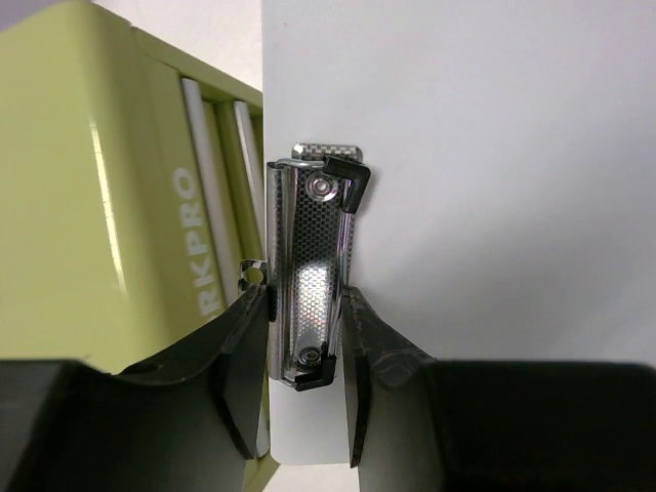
Operator: How far off is point <595, 414> from whoever took this picture? (in mm)
Robot: 31 mm.
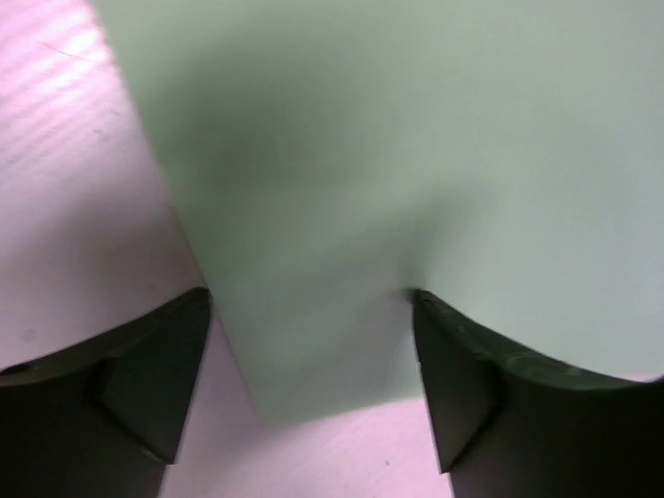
Operator: How far off is point <392, 295> from whoever took this picture? (in mm)
Robot: 185 mm.
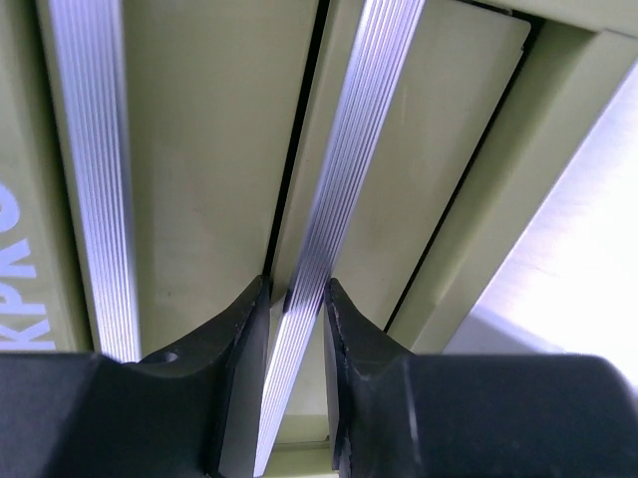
Operator: How far off is point <309, 157> from whoever took this picture? (in mm)
Robot: 113 mm.
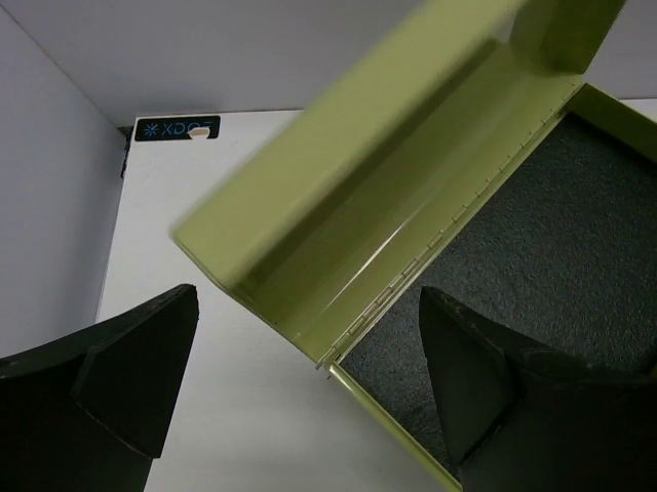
Operator: How far off is point <601, 164> from whoever took this picture? (in mm)
Robot: 295 mm.
